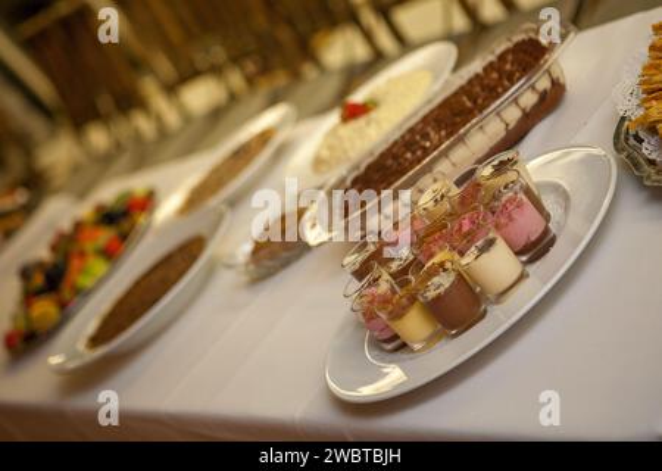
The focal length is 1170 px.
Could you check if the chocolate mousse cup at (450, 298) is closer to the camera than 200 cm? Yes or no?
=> Yes
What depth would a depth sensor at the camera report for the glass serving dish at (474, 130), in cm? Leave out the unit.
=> 119.9
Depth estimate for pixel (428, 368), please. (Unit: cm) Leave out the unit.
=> 100.6
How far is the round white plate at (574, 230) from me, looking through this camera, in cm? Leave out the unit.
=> 101.8
